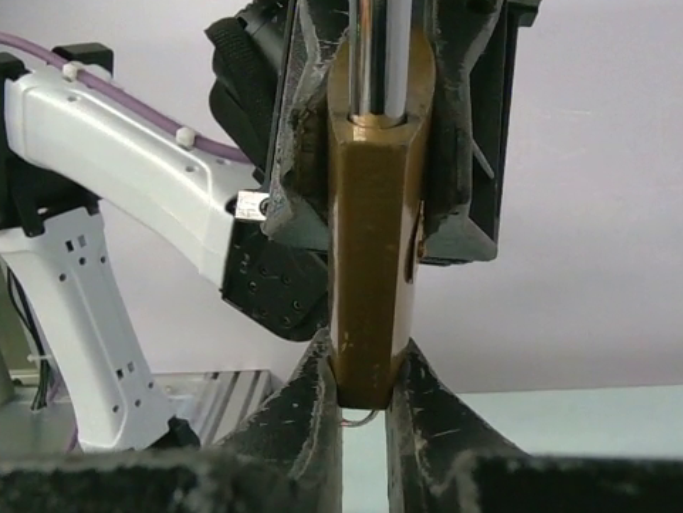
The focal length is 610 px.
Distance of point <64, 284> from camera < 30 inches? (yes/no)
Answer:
Yes.
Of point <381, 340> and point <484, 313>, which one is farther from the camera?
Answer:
Point <484, 313>, I'd say.
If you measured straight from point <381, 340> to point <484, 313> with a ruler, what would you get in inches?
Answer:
About 28 inches.
